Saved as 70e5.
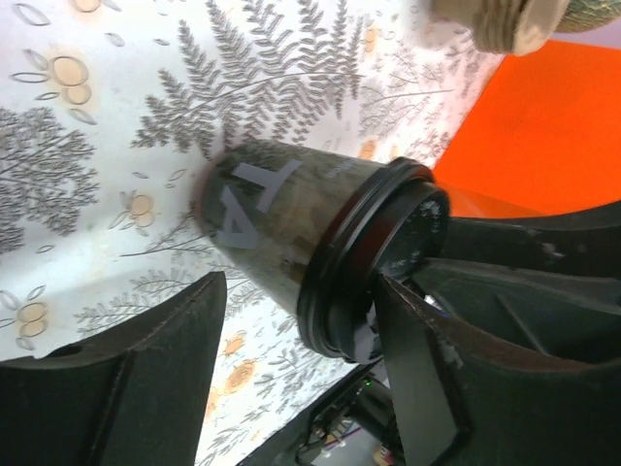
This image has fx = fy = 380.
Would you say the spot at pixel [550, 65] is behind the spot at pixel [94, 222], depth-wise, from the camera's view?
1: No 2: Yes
2
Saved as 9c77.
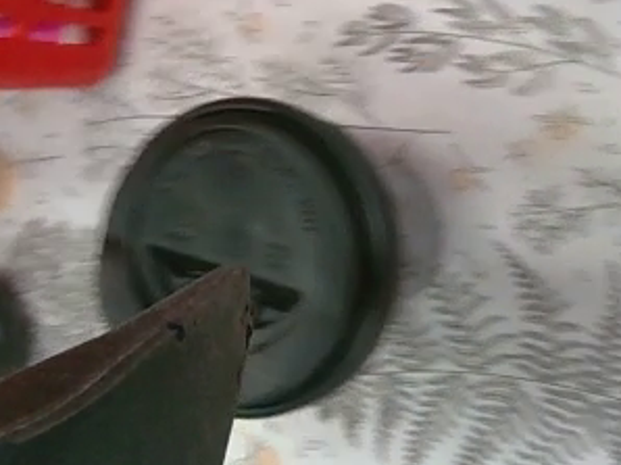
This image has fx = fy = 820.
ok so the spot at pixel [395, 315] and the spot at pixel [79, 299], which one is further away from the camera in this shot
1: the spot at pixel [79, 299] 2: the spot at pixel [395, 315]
1
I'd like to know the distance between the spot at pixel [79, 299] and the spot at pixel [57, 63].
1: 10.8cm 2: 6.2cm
1
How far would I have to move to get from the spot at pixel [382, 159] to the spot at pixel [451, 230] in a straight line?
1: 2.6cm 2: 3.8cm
2
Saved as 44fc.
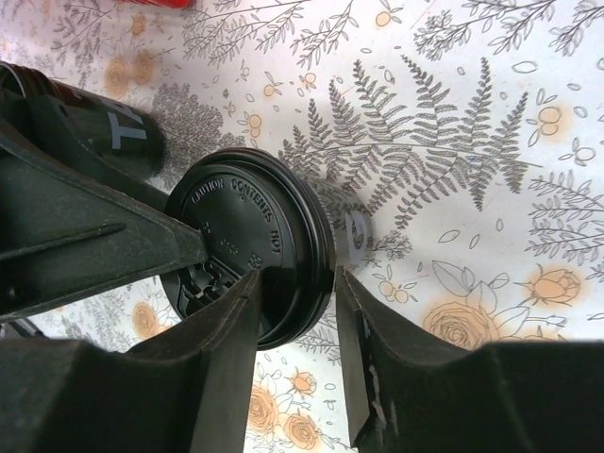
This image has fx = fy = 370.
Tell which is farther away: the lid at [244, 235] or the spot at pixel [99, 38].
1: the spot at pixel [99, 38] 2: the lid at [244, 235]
1
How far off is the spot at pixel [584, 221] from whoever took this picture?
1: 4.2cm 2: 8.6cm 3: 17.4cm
3
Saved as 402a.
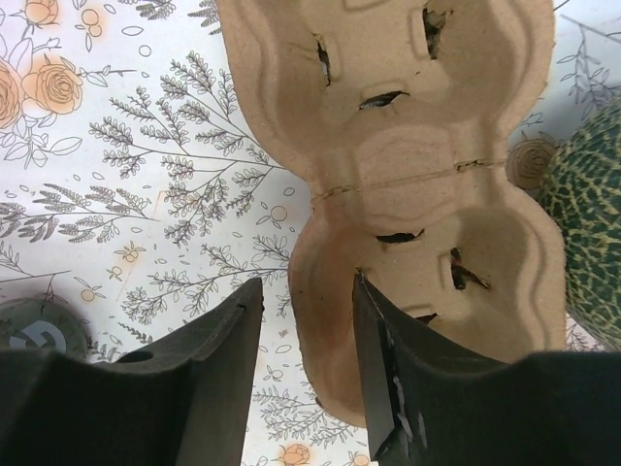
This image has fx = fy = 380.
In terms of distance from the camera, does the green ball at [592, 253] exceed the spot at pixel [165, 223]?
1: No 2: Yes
1
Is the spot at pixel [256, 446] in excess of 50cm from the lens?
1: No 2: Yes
1
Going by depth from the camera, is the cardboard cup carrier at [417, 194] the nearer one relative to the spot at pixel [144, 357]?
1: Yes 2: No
2
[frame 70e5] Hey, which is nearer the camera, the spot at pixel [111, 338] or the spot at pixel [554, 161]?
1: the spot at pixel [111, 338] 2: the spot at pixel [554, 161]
1
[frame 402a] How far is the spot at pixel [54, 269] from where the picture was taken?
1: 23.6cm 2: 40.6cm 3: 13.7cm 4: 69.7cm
1
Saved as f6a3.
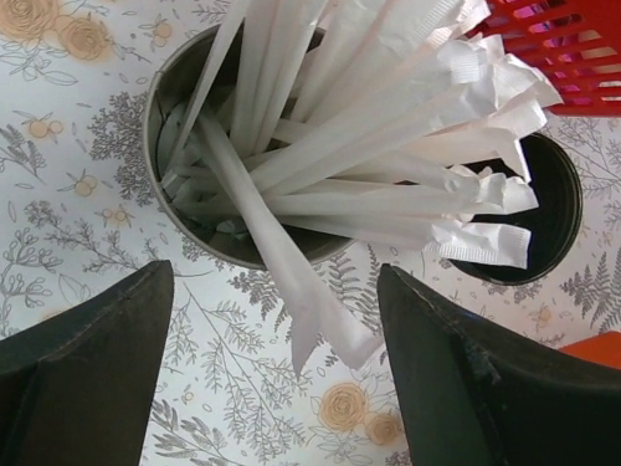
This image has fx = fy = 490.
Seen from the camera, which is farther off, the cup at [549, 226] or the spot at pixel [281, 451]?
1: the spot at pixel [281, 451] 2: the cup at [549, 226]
1
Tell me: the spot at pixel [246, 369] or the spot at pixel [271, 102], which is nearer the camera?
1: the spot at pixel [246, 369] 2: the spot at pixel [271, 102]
2
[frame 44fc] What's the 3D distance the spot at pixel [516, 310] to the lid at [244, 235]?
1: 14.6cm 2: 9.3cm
1
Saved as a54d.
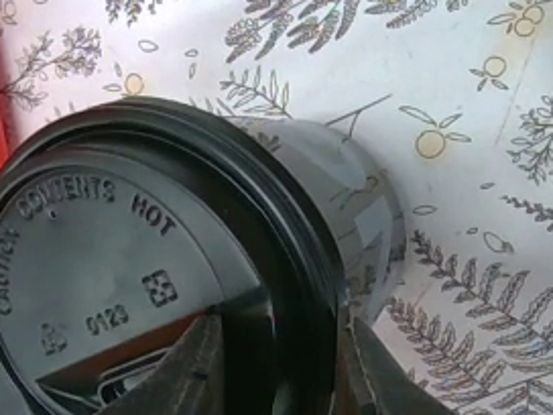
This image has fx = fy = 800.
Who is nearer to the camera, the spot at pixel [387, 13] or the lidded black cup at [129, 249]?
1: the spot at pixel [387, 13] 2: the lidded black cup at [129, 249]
2
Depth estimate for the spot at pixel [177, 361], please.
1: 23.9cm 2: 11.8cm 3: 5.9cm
2
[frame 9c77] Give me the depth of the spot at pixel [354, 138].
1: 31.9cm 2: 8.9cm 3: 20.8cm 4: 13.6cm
1
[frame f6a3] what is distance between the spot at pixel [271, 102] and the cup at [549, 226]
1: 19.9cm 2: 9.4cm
1
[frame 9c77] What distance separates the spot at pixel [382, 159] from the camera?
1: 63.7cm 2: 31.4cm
2
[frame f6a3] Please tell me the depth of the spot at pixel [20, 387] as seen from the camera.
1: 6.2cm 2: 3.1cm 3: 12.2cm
1
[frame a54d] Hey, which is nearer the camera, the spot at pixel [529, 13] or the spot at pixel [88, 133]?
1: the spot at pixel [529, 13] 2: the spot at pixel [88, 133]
2
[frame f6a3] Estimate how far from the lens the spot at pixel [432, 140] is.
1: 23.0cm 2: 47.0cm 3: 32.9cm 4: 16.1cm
4
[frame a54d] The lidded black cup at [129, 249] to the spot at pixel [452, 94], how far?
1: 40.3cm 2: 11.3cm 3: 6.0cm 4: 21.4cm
2
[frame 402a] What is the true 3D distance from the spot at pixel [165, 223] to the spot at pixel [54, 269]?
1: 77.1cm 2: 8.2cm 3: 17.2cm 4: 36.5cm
2
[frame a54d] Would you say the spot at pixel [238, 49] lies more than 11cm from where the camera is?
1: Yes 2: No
1
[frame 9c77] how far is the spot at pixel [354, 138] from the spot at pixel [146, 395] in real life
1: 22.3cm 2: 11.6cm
1
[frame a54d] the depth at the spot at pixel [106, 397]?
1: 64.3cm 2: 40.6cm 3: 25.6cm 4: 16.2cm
4
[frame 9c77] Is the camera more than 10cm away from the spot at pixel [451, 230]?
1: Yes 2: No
1
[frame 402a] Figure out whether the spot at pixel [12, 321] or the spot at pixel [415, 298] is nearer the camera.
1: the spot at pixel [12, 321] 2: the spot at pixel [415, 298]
2
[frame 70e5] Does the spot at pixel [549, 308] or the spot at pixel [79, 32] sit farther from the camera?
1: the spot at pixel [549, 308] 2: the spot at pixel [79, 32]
1
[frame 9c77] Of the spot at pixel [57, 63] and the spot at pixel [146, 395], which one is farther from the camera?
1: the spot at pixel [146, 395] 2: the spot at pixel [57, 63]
2
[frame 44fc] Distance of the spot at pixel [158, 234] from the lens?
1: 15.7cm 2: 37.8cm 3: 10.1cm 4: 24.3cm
1
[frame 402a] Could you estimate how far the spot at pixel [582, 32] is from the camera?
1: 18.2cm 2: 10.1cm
1
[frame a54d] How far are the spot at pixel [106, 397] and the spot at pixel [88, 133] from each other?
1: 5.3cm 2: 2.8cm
1
